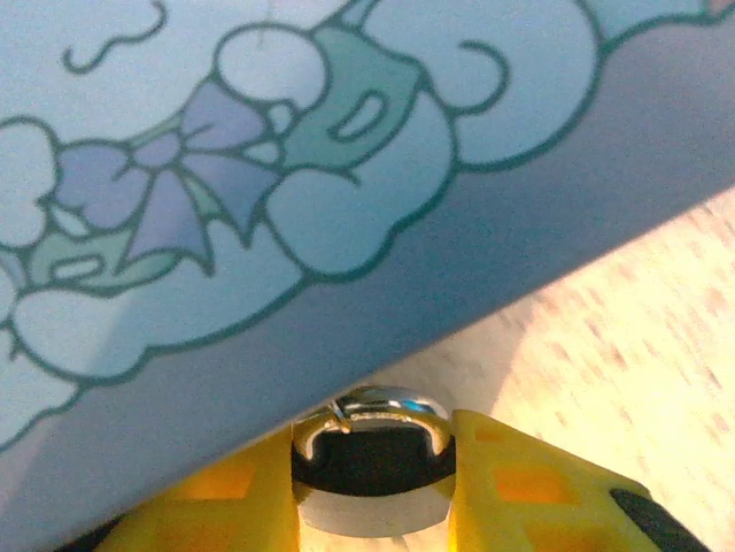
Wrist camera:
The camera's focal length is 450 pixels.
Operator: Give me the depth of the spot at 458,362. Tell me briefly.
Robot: It's 10.9 cm away.
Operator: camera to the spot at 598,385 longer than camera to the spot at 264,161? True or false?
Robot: true
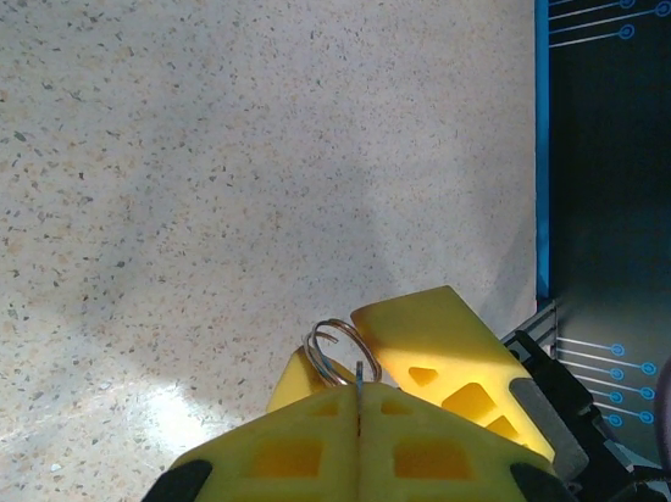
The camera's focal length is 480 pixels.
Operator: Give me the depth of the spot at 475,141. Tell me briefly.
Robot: It's 49.9 cm away.
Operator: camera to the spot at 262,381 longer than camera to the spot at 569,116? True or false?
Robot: false
